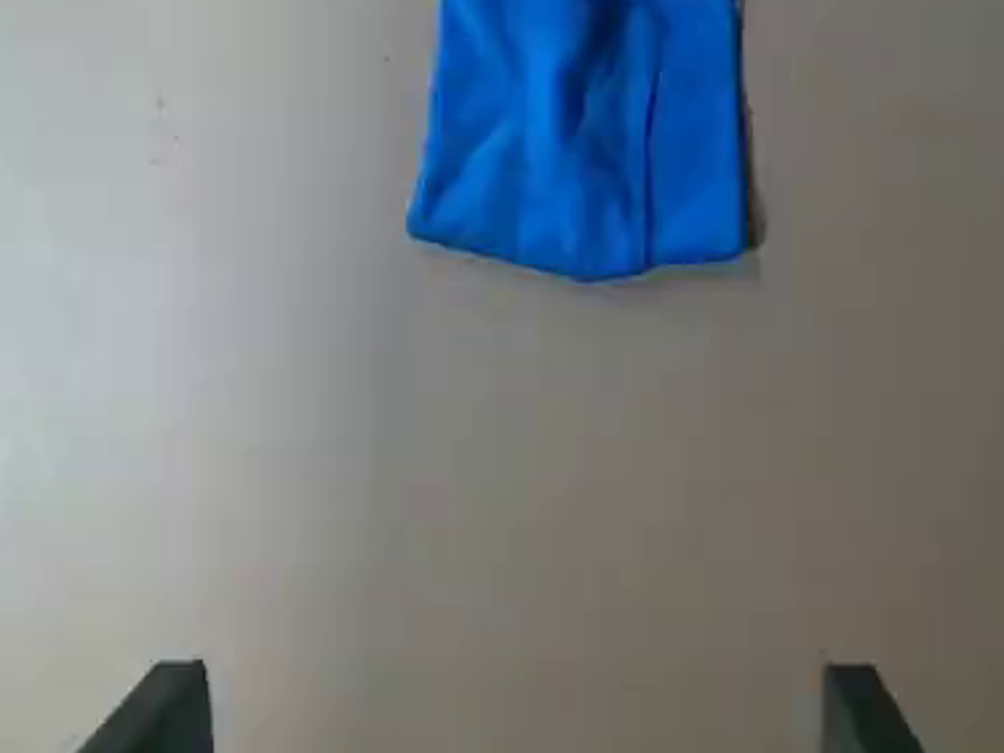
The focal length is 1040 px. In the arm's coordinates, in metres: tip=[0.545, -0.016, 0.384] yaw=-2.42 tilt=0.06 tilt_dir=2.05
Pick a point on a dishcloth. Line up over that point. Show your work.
Dishcloth: at (580, 108)
Spot straight below the gripper: (576, 290)
Offset right in the image ≈ 0.003 m
Offset up in the image ≈ 0.092 m
Image right, in the arm's axes = (cos(yaw), sin(yaw)) = (cos(-2.42), sin(-2.42)) = (-0.751, -0.661)
Image up, in the arm's axes = (-sin(yaw), cos(yaw)) = (0.661, -0.751)
Move = offset right × image right + offset up × image up = 0.003 × (-0.751, -0.661) + 0.092 × (0.661, -0.751) = (0.059, -0.071) m
Goal = tip + move = (0.545, -0.016) + (0.059, -0.071) = (0.604, -0.087) m
Length of the move = √(0.059² + (-0.071)²) = 0.092 m
Lined up before the move (within 0.02 m)? 0.092 ≥ 0.02, so no
